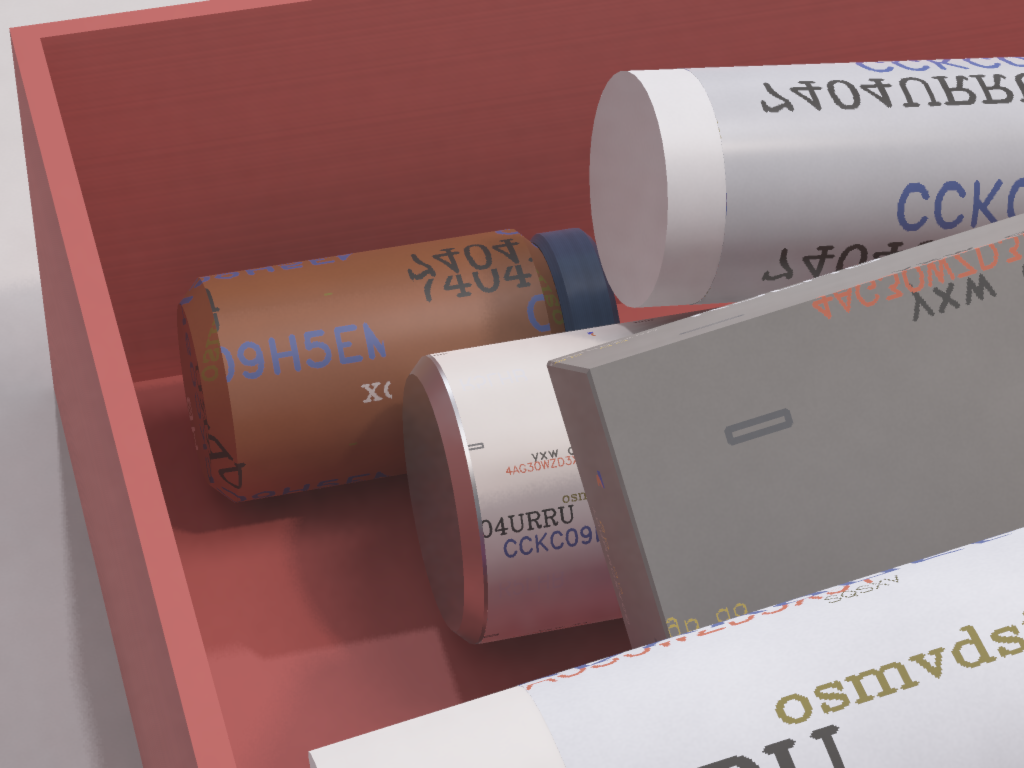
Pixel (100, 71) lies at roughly 32 inches from the camera.
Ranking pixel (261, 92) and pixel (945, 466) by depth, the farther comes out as pixel (261, 92).
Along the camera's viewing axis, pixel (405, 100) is 33 inches out.
